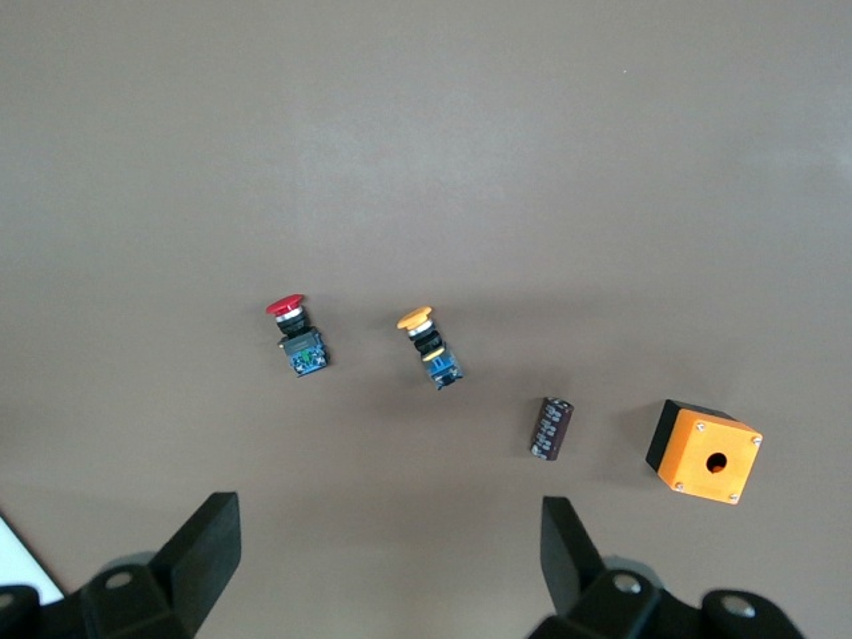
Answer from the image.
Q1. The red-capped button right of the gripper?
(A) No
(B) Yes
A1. A

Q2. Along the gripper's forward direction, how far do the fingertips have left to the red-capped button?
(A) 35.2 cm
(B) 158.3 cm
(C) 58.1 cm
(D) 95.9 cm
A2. A

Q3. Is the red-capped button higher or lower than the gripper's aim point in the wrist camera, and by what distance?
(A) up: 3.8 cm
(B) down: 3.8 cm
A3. A

